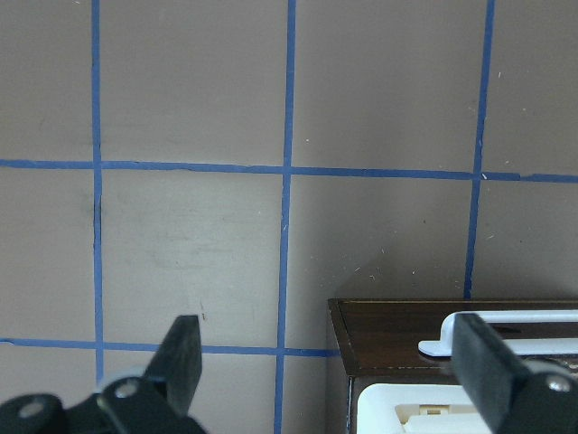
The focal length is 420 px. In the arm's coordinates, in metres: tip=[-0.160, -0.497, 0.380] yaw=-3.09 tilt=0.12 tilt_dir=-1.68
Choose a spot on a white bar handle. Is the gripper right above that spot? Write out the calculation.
White bar handle: pixel (558, 345)
Where the gripper would land: (306, 219)
Offset right in the image ≈ 0.219 m
Offset up in the image ≈ -0.098 m
Image right, in the arm's axes = (cos(yaw), sin(yaw)) = (cos(-3.09), sin(-3.09)) = (-0.999, -0.052)
Image up, in the arm's axes = (-sin(yaw), cos(yaw)) = (0.052, -0.999)
Move = offset right * image right + offset up * image up = 0.219 * (-0.999, -0.052) + (-0.098) * (0.052, -0.999) = (-0.224, 0.087) m
New position = tip + move = (-0.160, -0.497) + (-0.224, 0.087) = (-0.384, -0.410) m
Distance to move = sqrt((-0.224)^2 + 0.087^2) = 0.240 m
Lined up (within 0.02 m)? 0.240 >= 0.02, so no
